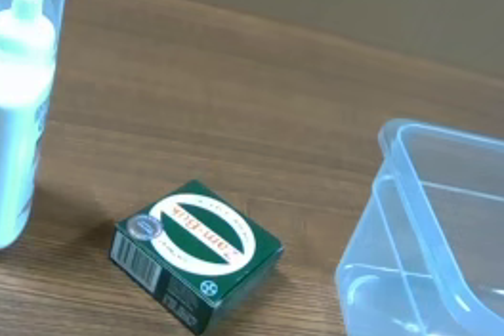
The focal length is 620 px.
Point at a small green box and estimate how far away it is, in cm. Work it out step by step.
Position in the image: (193, 252)
Endpoints: (146, 208), (245, 295)
Size in pixels = √((245 − 146)² + (295 − 208)²) = 132 px
Physical size ≈ 6.5 cm
Distance = focal length × physical size / size in pixels = 620 × 6.5 / 132 = 30.5 cm
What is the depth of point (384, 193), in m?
0.30
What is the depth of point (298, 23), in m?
0.63
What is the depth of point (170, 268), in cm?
28.8
